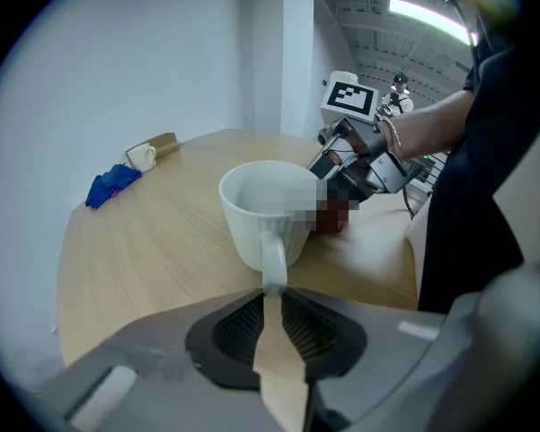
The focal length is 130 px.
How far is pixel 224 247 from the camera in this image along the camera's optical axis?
179mm

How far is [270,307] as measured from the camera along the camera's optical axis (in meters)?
0.13

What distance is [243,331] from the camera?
70 mm

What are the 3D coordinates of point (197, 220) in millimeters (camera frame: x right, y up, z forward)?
(-122, -7, 211)

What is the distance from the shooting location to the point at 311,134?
1252 mm

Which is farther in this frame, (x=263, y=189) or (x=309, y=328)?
(x=263, y=189)

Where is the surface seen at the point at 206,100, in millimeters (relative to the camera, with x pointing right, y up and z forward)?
(-351, 654, 581)

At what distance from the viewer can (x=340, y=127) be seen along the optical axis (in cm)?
13.5

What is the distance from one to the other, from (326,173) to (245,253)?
130mm

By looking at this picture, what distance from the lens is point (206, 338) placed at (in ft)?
0.14

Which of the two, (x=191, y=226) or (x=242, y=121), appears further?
(x=242, y=121)

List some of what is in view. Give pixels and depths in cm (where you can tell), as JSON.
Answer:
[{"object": "brown box", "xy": [164, 145], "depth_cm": 46.4}, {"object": "cloth", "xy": [335, 219]}, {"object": "mug", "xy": [269, 216]}]

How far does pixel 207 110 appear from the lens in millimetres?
620

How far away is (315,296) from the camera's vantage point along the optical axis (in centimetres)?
8.5

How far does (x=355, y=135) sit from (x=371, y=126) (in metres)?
0.02

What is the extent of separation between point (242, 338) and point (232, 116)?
41.20 inches

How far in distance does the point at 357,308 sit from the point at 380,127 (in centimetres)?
17.9

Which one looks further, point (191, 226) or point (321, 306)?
point (191, 226)
